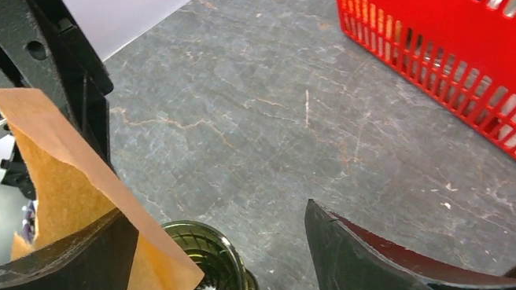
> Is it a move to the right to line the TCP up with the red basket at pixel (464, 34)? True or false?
true
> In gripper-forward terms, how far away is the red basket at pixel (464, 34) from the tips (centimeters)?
24.2 centimeters
